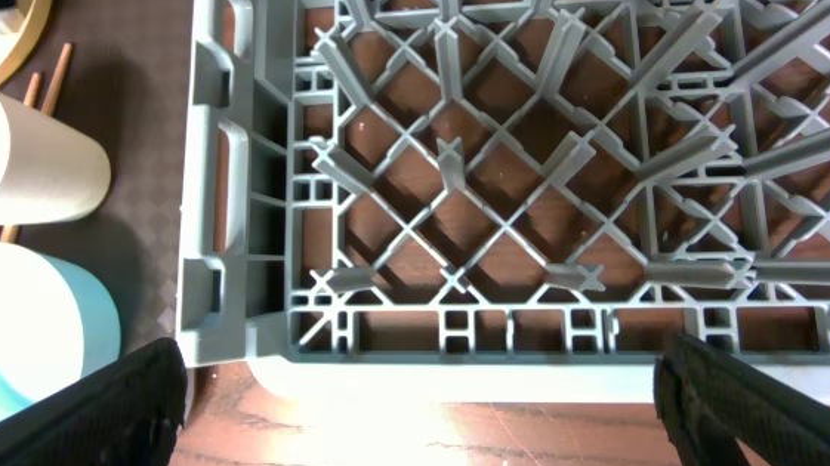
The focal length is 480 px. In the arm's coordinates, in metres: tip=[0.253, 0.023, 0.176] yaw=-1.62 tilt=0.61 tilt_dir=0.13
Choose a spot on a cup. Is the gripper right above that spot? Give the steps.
Cup: at (18, 160)
Where the gripper would land: (453, 317)
Error right in the picture ~ -0.210 m
Error up in the picture ~ 0.078 m
Picture right, in the arm's axes = (cos(yaw), sin(yaw)) = (cos(-1.62), sin(-1.62)) = (-0.049, -0.999)
Picture up, in the arm's axes = (-sin(yaw), cos(yaw)) = (0.999, -0.049)
Move = error right * picture right + error up * picture up = -0.210 * (-0.049, -0.999) + 0.078 * (0.999, -0.049) = (0.088, 0.206) m
New position = tip + move = (0.253, 0.023) + (0.088, 0.206) = (0.341, 0.229) m
Distance to move = sqrt(0.088**2 + 0.206**2) = 0.224 m
Lined up (within 0.02 m)? 0.224 >= 0.02, so no
